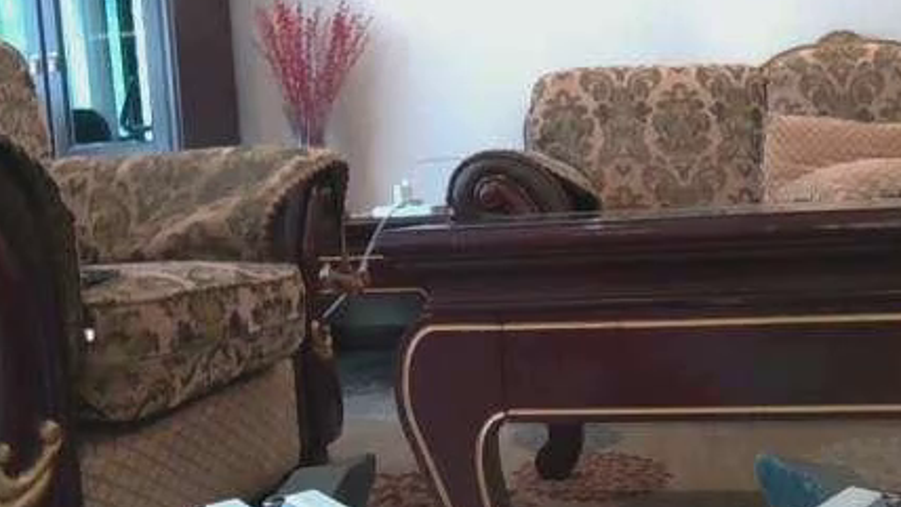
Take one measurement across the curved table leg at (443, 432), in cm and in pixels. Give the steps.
Real size ≈ 9.9 cm
Opposite edges: (407, 435), (497, 428)
Size in pixels = √((497 − 407)² + (435 − 428)²) = 90 px
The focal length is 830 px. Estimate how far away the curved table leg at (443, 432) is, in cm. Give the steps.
Distance from the camera = focal length × real size / size in pixels = 830 × 9.9 / 90 = 91.3 cm
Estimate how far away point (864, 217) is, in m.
0.77
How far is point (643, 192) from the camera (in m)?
2.61
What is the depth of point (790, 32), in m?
2.84
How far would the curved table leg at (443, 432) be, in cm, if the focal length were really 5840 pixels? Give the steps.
Distance from the camera = focal length × real size / size in pixels = 5840 × 9.9 / 90 = 642.4 cm
